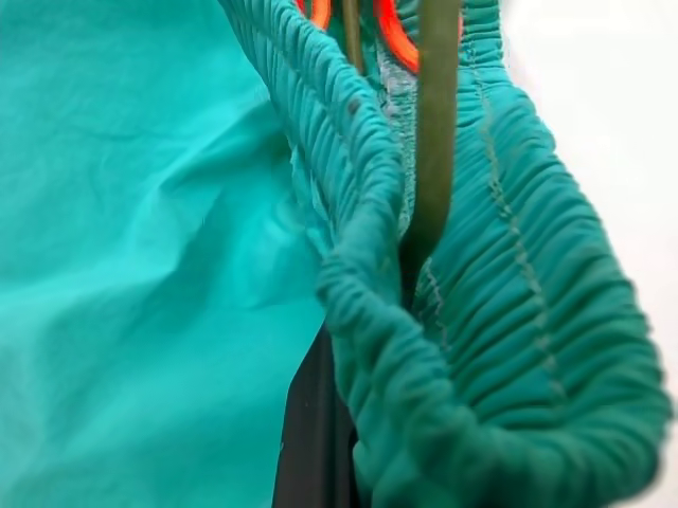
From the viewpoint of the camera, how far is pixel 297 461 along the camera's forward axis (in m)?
0.060

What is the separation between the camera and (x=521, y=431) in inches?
3.43

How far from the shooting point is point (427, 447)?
0.242 ft

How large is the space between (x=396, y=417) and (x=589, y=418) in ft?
0.144

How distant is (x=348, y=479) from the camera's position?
0.204 ft

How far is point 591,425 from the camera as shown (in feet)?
0.283

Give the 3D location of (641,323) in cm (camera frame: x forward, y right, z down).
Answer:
(9.1, 6.7, 1.5)

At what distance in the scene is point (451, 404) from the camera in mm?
80

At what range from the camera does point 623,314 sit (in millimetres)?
90

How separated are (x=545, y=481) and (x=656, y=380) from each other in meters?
0.033

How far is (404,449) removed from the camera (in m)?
0.074

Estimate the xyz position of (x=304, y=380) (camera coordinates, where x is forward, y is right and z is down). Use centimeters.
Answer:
(7.4, -0.5, 2.2)

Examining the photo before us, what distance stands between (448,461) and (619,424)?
0.129ft

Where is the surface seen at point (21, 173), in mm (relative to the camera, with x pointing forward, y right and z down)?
(135, -102, -27)

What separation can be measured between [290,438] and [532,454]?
0.046 meters

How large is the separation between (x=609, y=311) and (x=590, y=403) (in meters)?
0.021

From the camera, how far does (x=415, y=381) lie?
0.261 ft
